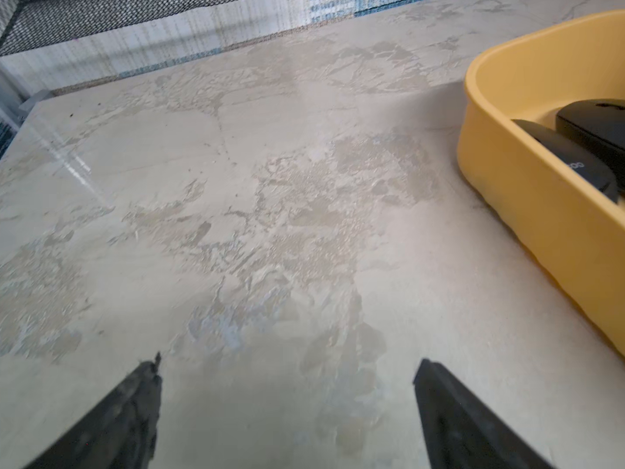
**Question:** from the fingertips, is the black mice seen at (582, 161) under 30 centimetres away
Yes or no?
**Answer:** Yes

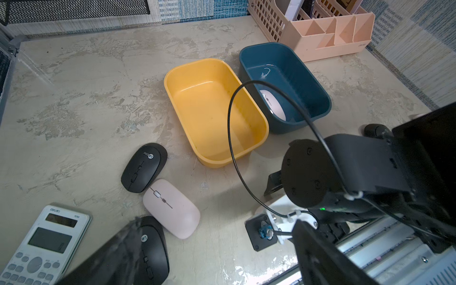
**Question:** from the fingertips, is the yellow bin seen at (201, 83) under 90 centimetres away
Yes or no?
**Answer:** Yes

